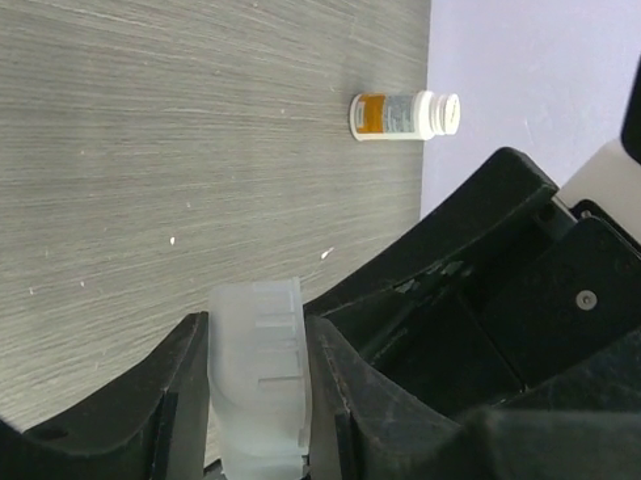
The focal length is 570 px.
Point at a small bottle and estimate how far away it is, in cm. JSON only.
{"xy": [389, 117], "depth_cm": 58.9}
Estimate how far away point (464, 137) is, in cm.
80.7
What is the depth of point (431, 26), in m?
0.81
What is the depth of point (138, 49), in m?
0.36
